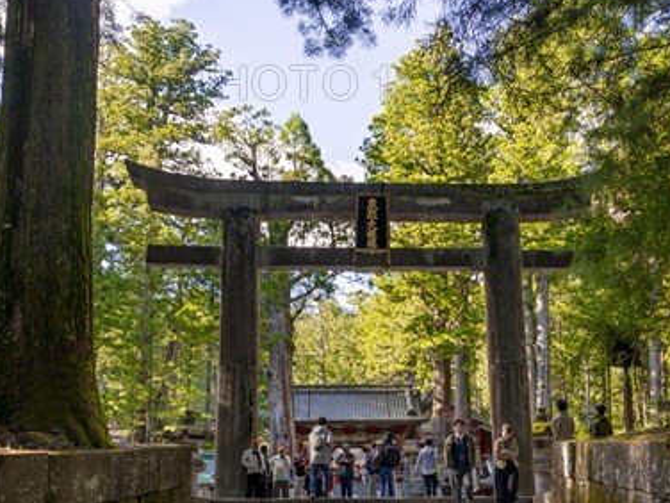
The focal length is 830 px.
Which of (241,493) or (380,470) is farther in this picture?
(380,470)

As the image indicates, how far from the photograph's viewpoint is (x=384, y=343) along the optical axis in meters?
24.8

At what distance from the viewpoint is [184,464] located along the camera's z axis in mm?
9019

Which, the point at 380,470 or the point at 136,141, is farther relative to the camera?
the point at 136,141

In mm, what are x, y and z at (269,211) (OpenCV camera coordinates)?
(-1042, -641, 13396)

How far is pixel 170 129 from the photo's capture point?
22.2 meters

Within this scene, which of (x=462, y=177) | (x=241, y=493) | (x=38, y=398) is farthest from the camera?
(x=462, y=177)

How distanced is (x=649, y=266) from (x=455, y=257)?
7788 millimetres

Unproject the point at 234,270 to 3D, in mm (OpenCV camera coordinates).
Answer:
(-1574, 297, 13038)

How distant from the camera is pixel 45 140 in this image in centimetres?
715

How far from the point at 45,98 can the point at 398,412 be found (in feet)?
80.6

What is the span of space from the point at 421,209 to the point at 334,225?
9353 millimetres

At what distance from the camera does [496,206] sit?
13787 millimetres

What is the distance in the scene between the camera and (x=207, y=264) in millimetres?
13952

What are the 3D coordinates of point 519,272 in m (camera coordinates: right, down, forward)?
(3.04, 0.34, 13.61)

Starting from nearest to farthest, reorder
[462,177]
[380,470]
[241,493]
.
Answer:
[241,493] < [380,470] < [462,177]

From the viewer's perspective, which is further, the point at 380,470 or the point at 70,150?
the point at 380,470

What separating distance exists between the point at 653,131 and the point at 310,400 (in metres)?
25.6

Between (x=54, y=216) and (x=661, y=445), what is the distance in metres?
5.13

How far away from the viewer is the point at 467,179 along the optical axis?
2156cm

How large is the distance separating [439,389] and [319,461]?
974 cm

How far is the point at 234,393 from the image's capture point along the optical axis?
41.3 ft

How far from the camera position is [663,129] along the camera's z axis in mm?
7158
